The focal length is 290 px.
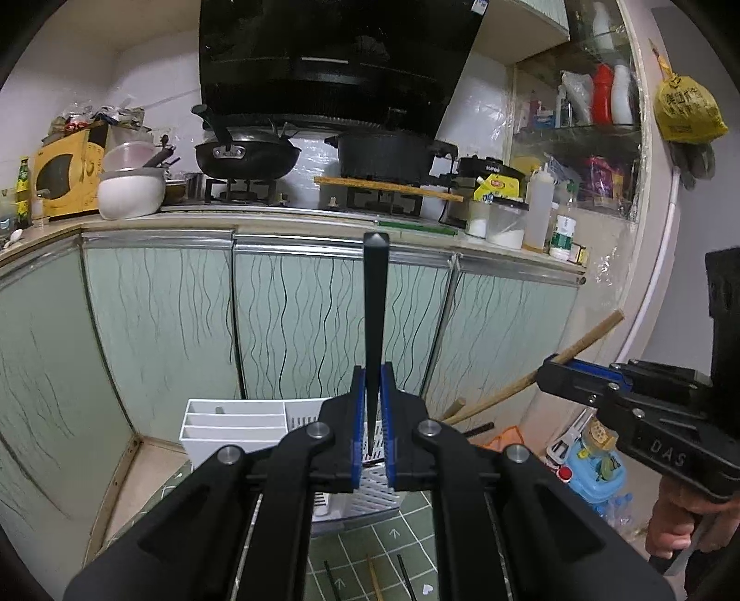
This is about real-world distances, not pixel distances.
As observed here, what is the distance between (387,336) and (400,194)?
458 millimetres

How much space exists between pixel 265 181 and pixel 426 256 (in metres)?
0.532

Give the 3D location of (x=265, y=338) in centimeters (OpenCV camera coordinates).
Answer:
(-22.6, 7.0, 58.7)

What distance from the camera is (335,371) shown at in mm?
643

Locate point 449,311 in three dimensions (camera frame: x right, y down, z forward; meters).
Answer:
(0.175, 0.012, 0.607)

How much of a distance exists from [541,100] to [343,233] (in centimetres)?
106.1

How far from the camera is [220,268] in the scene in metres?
0.511

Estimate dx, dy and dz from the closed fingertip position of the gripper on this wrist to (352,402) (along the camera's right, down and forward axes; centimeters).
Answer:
(-0.6, -0.1, -3.4)

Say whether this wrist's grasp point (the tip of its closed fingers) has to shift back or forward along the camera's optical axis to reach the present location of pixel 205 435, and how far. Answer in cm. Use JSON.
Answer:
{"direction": "forward", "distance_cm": 7.8}

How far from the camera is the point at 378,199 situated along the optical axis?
820 millimetres

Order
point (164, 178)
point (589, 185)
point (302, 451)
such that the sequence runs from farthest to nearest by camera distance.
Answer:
point (589, 185)
point (164, 178)
point (302, 451)

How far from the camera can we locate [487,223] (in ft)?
2.199

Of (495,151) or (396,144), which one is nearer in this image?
(396,144)

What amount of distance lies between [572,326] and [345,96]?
104.8cm

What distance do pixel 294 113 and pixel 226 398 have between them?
0.964 metres

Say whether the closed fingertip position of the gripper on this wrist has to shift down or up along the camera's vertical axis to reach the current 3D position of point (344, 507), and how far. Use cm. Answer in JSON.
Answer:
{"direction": "down", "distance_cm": 19.7}

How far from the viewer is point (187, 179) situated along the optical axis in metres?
0.736

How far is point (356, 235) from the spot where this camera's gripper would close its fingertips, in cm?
43.6

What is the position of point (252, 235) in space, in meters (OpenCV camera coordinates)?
(-0.224, -0.137, 0.501)

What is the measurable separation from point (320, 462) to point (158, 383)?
0.774 metres

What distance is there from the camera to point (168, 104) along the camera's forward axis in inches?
28.90

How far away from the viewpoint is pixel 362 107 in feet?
2.730

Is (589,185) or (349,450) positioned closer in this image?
(349,450)

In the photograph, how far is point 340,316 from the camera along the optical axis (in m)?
0.592

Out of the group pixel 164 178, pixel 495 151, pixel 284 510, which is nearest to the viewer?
pixel 284 510

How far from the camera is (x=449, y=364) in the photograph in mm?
667
